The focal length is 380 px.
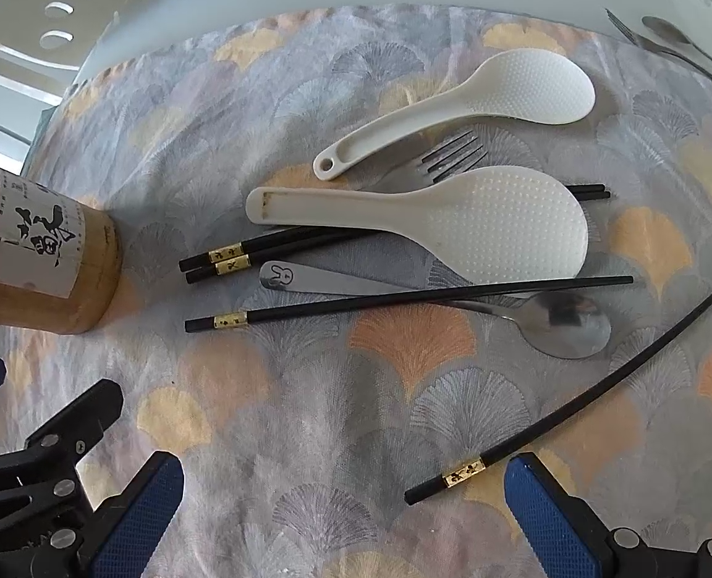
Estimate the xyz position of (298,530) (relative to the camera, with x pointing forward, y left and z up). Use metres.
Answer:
(0.165, 0.029, -0.122)

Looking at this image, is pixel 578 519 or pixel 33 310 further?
pixel 33 310

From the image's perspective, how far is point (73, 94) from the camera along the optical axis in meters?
0.302

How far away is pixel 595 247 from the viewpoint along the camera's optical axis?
167 mm

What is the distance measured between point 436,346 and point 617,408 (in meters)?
0.099

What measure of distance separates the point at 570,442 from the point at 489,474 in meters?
0.043

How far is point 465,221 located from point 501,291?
38 millimetres

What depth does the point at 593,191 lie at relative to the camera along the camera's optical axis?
0.170 metres

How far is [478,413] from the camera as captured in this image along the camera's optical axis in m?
0.162

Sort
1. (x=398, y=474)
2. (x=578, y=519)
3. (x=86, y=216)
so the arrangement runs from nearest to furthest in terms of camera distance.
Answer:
(x=578, y=519)
(x=398, y=474)
(x=86, y=216)

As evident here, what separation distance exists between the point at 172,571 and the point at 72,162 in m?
0.349

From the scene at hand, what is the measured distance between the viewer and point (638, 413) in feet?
0.475

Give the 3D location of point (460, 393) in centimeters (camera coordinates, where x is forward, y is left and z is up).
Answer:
(16.5, -4.8, -4.7)

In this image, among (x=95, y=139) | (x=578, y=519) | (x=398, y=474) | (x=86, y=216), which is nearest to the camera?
(x=578, y=519)

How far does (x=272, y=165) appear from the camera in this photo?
21.1 centimetres

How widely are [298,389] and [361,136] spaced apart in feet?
0.459

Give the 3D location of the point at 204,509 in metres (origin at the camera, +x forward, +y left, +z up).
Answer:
(0.176, 0.086, -0.122)

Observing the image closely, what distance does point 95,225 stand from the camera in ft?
0.667

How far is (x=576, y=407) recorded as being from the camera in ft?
0.497

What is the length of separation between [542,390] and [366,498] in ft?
0.323

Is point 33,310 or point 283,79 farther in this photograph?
point 283,79

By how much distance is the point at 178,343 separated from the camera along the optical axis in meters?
0.200

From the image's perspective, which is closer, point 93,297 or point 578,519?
point 578,519
